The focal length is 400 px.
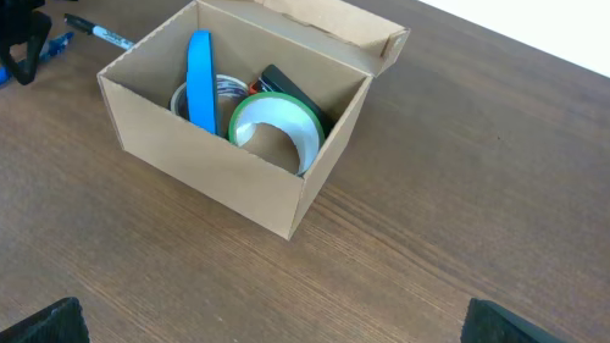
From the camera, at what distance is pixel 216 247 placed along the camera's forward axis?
0.349 meters

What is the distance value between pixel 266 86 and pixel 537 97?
0.369 m

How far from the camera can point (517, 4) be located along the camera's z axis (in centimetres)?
57.3

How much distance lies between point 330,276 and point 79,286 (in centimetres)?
21.1

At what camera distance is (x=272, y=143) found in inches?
16.25

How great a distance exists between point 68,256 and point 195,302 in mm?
117

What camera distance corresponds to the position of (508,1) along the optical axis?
576 millimetres

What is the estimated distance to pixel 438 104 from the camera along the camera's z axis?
49.9 centimetres

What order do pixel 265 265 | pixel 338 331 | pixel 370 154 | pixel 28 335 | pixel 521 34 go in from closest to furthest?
pixel 28 335 → pixel 338 331 → pixel 265 265 → pixel 370 154 → pixel 521 34

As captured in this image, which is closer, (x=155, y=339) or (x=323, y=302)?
(x=155, y=339)

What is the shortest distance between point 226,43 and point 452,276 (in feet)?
1.016

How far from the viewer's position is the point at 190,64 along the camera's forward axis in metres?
0.361

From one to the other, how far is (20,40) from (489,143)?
0.509 meters

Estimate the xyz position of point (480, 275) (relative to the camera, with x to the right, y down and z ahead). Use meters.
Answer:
(0.161, 0.096, 0.375)

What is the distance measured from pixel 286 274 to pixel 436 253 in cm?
14.5

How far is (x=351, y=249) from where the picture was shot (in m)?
0.370

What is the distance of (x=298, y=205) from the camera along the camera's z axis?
0.309m

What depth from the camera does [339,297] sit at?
0.342m

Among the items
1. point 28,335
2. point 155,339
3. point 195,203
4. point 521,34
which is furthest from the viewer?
point 521,34

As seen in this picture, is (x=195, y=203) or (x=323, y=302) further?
(x=195, y=203)

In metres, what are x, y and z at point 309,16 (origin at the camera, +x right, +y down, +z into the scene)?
(0.004, -0.187, 0.479)

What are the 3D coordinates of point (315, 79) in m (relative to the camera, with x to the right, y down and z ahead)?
(0.009, -0.088, 0.383)
